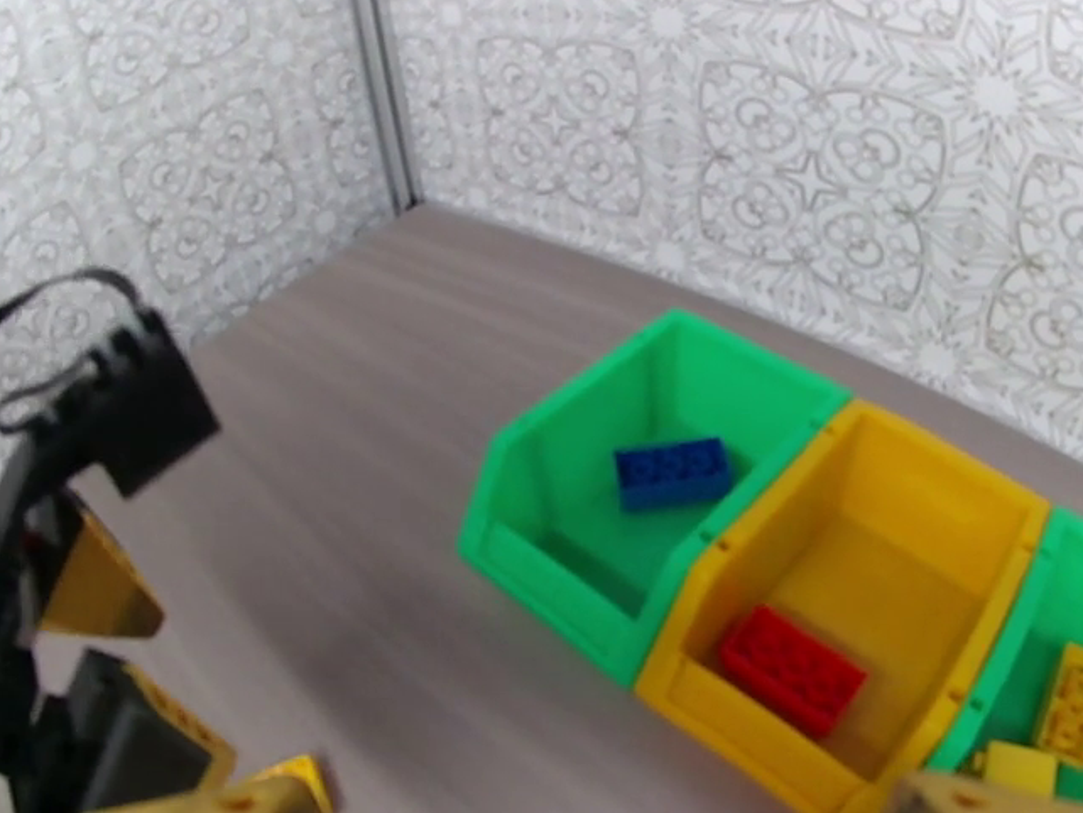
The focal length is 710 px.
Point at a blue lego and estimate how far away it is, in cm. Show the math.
Location: (669, 474)
Endpoints: (619, 481), (728, 466)
Size in the image = √((728 - 619)² + (481 - 466)²) = 110 px
True size ≈ 6.3 cm
Depth = focal length · true size / size in the image = 710 · 6.3 / 110 = 40.7 cm
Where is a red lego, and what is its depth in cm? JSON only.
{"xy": [774, 658], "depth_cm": 31.1}
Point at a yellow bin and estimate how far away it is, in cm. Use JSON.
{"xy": [886, 541], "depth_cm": 37.5}
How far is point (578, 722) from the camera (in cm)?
32.2
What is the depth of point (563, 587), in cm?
32.3
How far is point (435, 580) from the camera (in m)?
0.383
